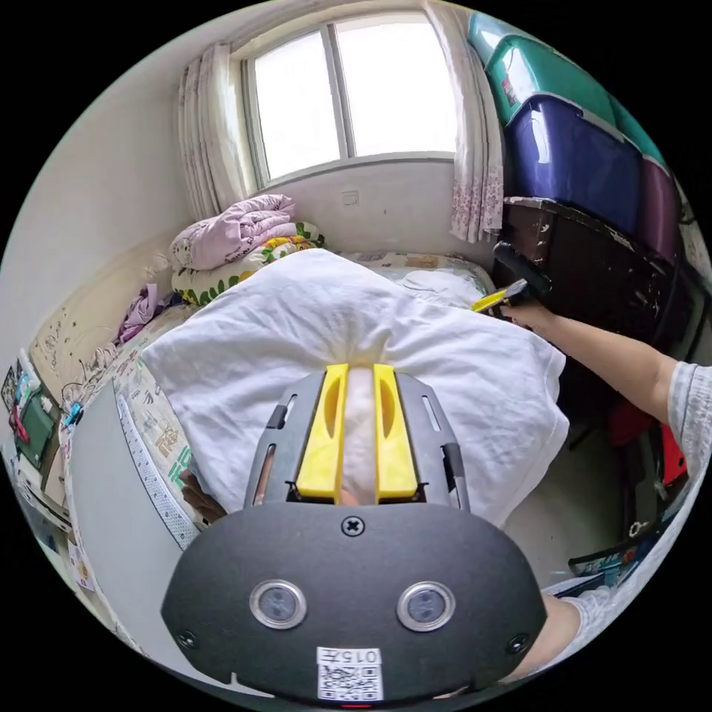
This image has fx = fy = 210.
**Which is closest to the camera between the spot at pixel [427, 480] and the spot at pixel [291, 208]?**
The spot at pixel [427, 480].

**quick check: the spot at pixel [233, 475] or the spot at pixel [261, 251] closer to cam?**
The spot at pixel [233, 475].

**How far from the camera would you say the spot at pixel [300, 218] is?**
~1.248 m.

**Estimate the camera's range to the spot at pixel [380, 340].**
~0.192 m.

